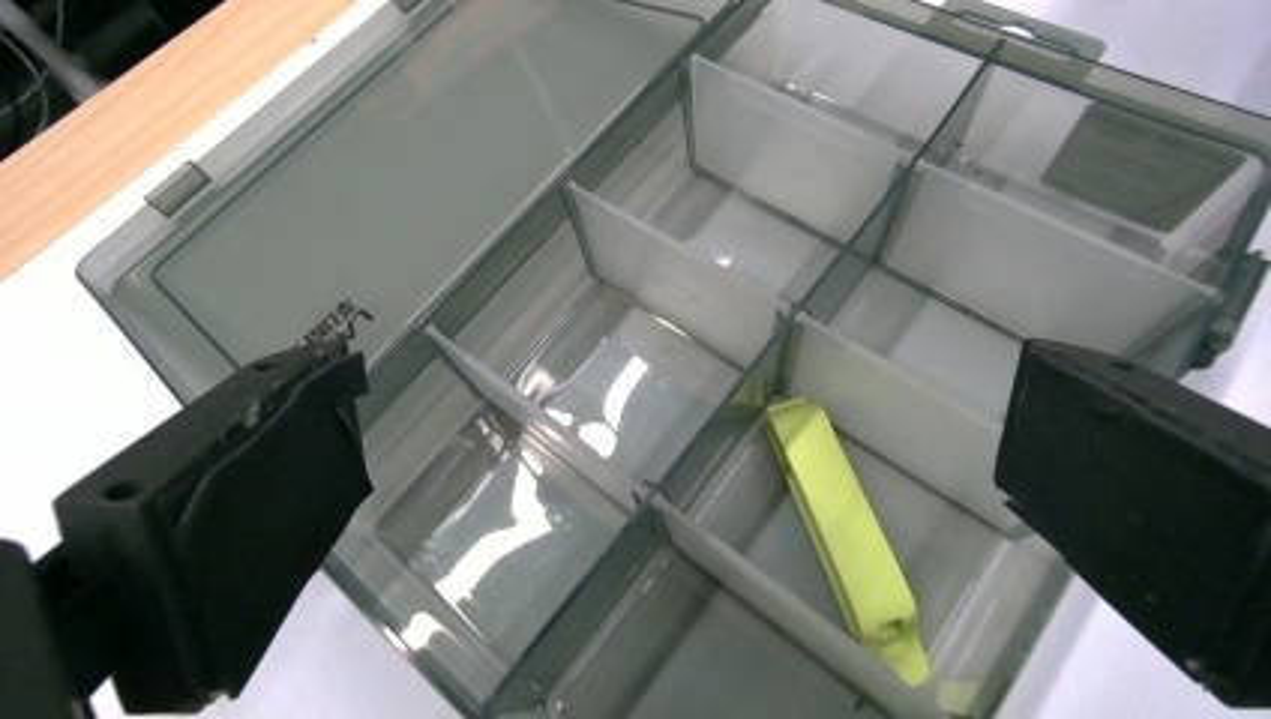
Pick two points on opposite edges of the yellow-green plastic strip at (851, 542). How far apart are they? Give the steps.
Real span ≈ 1.5 cm
Edge pixels: (820, 556), (883, 529)
Span in pixels = √((883 − 820)² + (556 − 529)²) = 69 px
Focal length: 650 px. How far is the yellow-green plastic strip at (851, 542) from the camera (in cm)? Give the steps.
Distance = focal length × real span ÷ span in pixels = 650 × 1.5 ÷ 69 = 14.1 cm
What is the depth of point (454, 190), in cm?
21.9
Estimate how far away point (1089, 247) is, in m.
0.135
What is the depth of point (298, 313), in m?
0.205
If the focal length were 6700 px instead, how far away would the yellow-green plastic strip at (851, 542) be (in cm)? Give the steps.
Distance = focal length × real span ÷ span in pixels = 6700 × 1.5 ÷ 69 = 145.7 cm
